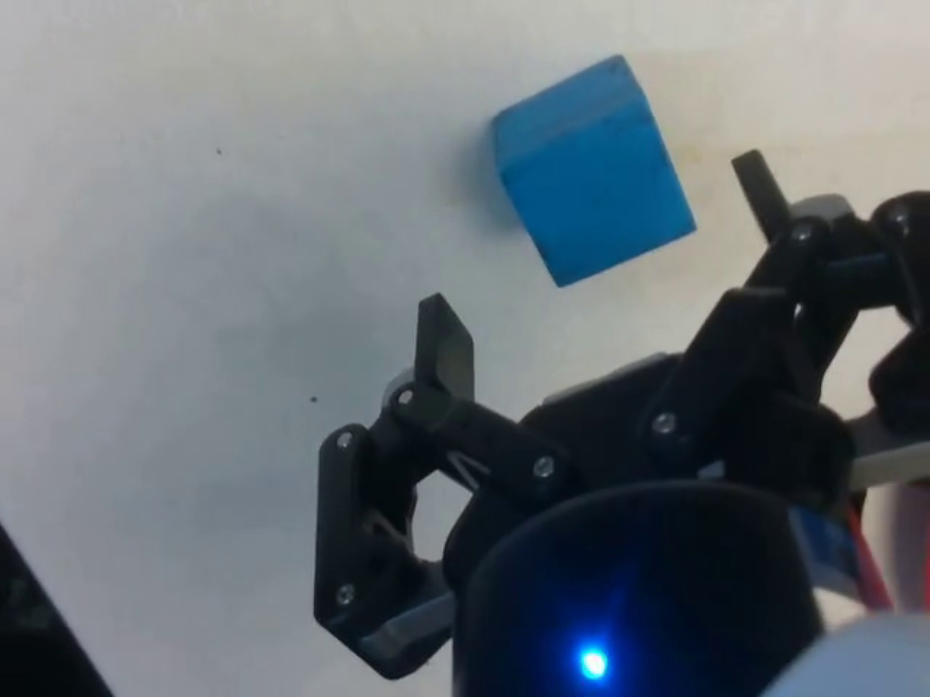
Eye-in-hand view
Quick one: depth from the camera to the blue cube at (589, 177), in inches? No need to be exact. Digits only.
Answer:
11
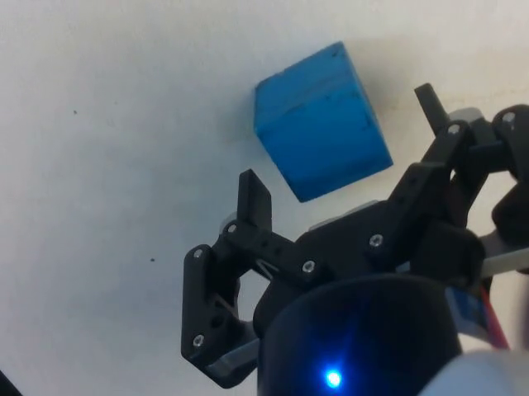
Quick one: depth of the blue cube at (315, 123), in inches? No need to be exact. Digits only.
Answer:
9
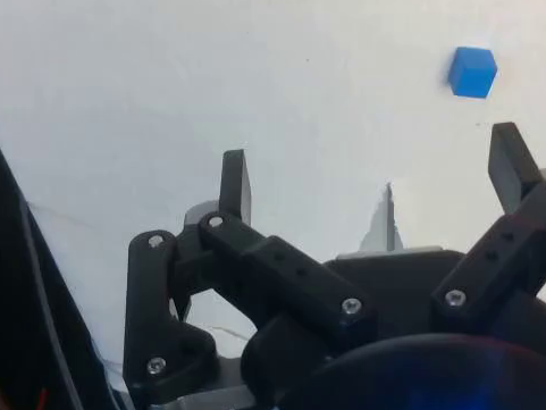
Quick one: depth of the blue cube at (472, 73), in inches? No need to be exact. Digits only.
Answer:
22
